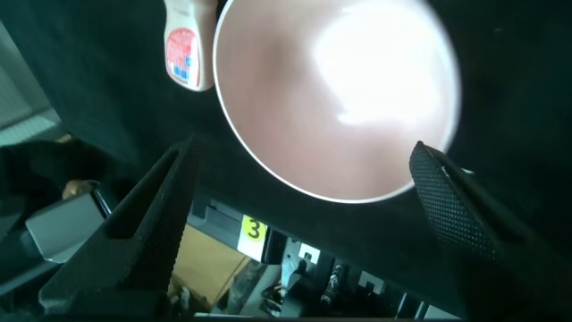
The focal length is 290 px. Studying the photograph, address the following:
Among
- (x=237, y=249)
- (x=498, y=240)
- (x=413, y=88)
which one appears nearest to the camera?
(x=498, y=240)

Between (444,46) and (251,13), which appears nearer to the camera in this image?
(444,46)

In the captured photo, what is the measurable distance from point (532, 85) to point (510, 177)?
0.068 metres

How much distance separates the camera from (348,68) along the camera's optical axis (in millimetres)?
219

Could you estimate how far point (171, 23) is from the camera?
9.82 inches

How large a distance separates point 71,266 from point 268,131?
6.65 inches

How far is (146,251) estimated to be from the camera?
0.082 metres

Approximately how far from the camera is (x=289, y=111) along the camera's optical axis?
0.237m

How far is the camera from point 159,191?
0.328ft

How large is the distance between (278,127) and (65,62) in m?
0.410

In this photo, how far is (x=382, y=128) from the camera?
0.724 feet

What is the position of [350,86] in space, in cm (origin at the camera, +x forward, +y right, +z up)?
(22.7, 5.2, 6.1)

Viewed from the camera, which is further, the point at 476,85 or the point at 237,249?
the point at 237,249

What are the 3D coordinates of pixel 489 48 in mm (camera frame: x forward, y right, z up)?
(168, 121, 68)

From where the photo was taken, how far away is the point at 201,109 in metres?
0.339

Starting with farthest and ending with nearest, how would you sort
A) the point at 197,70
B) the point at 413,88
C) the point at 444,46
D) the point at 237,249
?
the point at 237,249 > the point at 197,70 > the point at 413,88 > the point at 444,46

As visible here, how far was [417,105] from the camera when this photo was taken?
201mm

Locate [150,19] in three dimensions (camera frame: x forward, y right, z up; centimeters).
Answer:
(29.7, -13.8, 15.0)

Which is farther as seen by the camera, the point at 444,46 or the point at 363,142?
the point at 363,142

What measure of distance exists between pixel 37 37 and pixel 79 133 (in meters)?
0.198

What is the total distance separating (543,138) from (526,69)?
47 mm

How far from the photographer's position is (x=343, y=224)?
32.9cm

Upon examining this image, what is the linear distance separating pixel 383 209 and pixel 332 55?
0.509 feet
